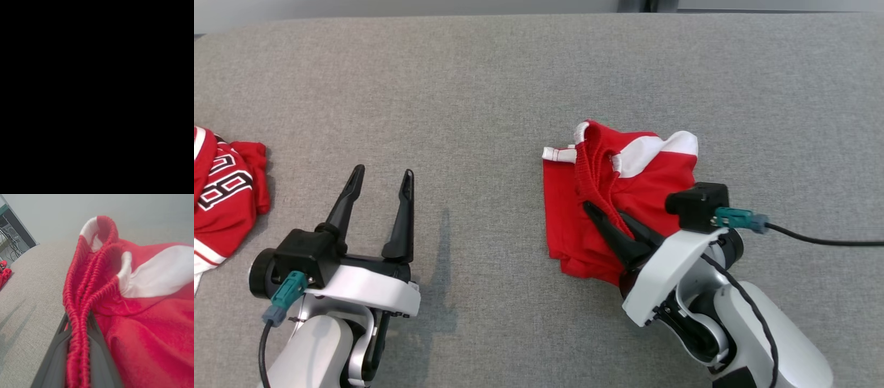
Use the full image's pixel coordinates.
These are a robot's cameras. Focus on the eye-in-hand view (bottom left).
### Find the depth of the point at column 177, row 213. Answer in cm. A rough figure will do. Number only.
50

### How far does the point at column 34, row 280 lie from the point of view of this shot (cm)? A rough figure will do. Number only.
30

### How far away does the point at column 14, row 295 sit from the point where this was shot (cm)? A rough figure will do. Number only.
30

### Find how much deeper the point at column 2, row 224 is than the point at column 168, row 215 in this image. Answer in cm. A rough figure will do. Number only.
86

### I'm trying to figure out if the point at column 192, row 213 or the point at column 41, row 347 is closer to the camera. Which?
point at column 41, row 347

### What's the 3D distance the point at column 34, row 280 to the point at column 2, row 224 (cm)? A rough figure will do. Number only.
158

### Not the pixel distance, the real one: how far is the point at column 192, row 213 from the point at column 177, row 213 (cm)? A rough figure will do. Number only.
4

